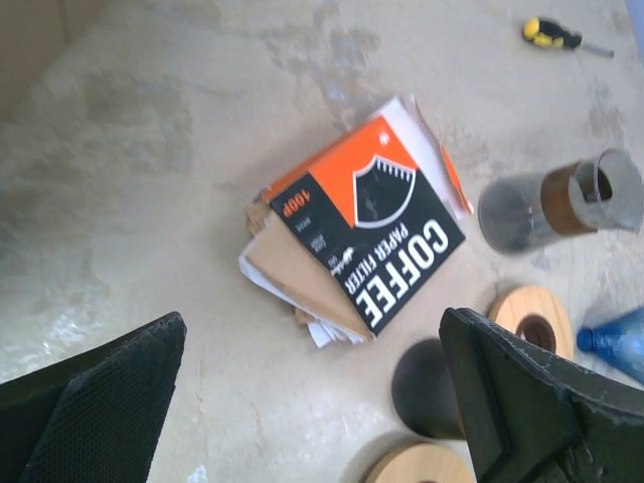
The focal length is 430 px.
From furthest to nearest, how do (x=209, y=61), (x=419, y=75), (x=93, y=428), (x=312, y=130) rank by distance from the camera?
(x=419, y=75) > (x=312, y=130) > (x=209, y=61) > (x=93, y=428)

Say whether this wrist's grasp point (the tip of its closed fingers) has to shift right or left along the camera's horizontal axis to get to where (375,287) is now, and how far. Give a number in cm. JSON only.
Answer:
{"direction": "right", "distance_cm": 4.3}

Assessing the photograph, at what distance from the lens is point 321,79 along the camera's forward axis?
404 millimetres

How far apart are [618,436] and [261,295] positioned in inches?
12.09

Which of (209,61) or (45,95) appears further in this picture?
(209,61)

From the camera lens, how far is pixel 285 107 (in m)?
0.385

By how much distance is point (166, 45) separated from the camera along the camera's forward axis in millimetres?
350

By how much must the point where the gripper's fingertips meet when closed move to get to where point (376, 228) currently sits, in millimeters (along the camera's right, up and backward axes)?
(44, 35, -194)

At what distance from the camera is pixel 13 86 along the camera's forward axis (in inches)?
10.80

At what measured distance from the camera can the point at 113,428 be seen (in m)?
0.099

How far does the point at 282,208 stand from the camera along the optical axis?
0.312 meters

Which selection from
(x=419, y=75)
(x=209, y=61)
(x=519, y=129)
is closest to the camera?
(x=209, y=61)

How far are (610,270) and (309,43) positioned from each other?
46.8cm

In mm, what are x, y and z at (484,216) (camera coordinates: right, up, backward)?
(174, 26, -455)

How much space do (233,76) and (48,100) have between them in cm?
13.7

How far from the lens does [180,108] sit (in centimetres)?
34.7

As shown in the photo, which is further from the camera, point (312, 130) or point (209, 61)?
point (312, 130)

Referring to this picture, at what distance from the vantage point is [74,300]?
298 millimetres

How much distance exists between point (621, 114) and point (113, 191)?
674 millimetres

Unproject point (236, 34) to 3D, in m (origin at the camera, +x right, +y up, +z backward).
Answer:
(-0.073, 0.178, -0.377)

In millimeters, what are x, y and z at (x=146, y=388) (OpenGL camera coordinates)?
(-47, -39, -117)

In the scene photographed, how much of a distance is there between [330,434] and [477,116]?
14.50 inches

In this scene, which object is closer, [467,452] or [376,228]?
[376,228]

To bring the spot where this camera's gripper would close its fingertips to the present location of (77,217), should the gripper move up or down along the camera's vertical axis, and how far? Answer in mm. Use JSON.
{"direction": "up", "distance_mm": 42}

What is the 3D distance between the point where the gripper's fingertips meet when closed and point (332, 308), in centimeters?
17.4

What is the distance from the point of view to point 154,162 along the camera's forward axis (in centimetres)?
33.3

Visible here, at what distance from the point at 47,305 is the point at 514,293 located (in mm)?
404
